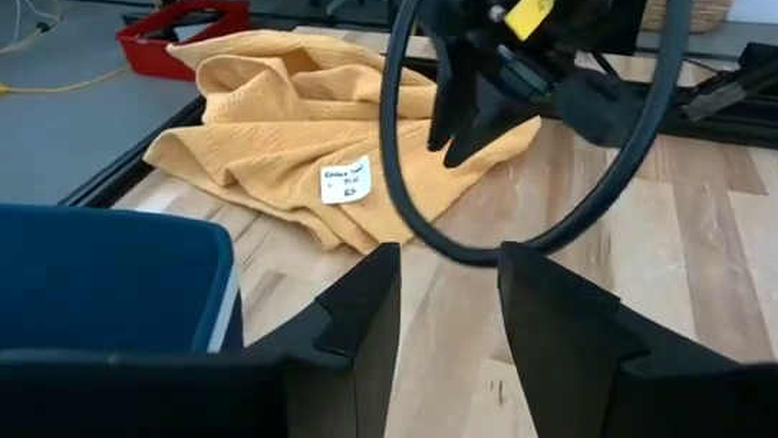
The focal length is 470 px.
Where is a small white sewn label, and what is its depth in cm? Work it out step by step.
Pixel: (343, 180)
Edge pixels: (321, 184), (371, 177)
Size in the image = √((371 - 321)² + (184 - 177)²) = 50 px
Real size ≈ 4.3 cm
Depth = focal length · real size / size in the image = 470 · 4.3 / 50 = 40.4 cm
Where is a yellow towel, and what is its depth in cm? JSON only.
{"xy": [290, 85], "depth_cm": 47.5}
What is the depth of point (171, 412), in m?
0.036
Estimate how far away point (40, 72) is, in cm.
243.0
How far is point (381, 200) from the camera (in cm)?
39.9
